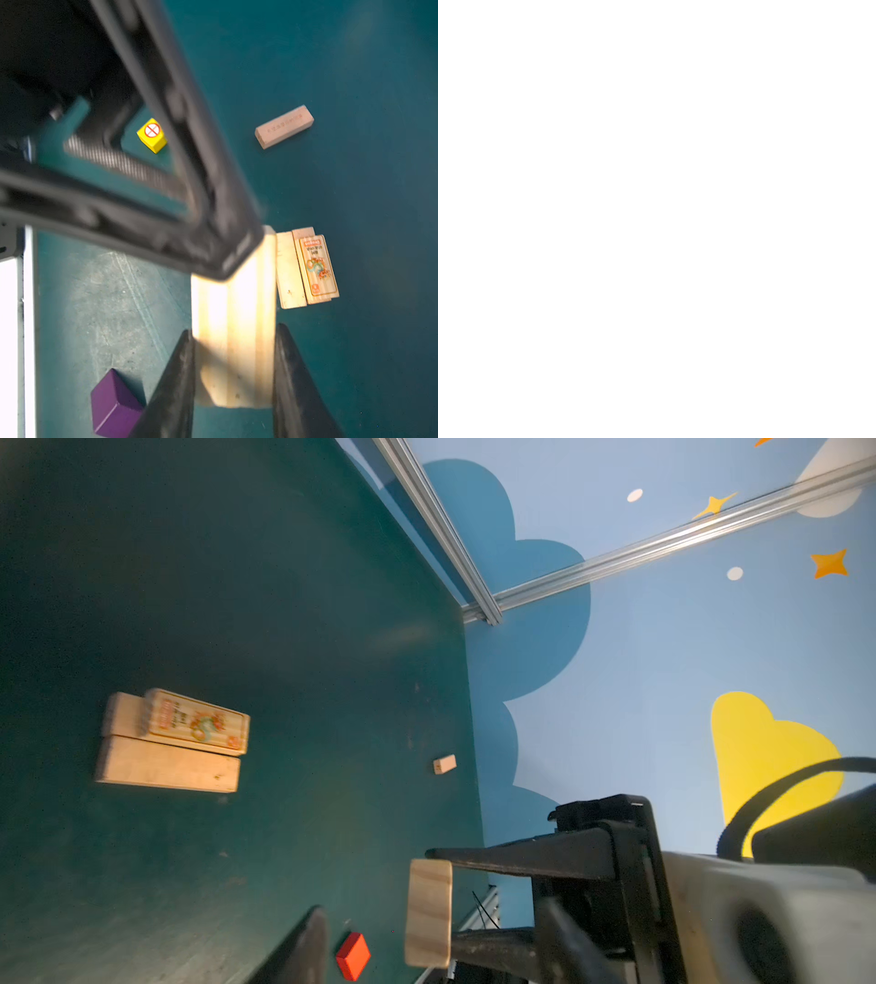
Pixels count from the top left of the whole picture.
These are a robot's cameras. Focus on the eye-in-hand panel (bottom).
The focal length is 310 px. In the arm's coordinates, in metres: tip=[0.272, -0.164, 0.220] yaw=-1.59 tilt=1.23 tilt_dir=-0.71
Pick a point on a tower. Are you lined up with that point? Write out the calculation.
Tower: pixel (170, 740)
Going straight down, the gripper lands at: (130, 893)
Gap right in the picture ≈ -0.010 m, after correcting for the viewing angle (in raw pixels, the point is right of the landing spot)
Gap up in the picture ≈ 0.084 m
Picture right, in the arm's axes = (cos(yaw), sin(yaw)) = (cos(-1.59), sin(-1.59)) = (-0.019, -1.000)
Picture up, in the arm's axes = (-sin(yaw), cos(yaw)) = (1.000, -0.019)
Move = gap right × picture right + gap up × picture up = -0.010 × (-0.019, -1.000) + 0.084 × (1.000, -0.019) = (0.084, 0.008) m
Target = tip + move = (0.272, -0.164) + (0.084, 0.008) = (0.356, -0.156) m
Distance to move = √(0.084² + 0.008²) = 0.084 m
Lined up (within 0.02 m)? 0.084 ≥ 0.02, so no
